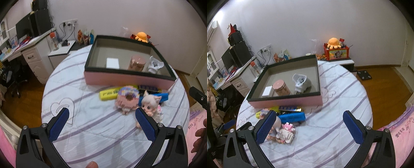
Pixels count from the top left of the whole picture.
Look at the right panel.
- Depth order question: does the orange plush at (333, 42) come after point (320, 138) going away from the camera? Answer yes or no.
- Yes
- Let me know the depth of point (268, 129).
- 80mm
- Of point (264, 34) and point (292, 110), which is a longer way from the camera?
- Point (264, 34)
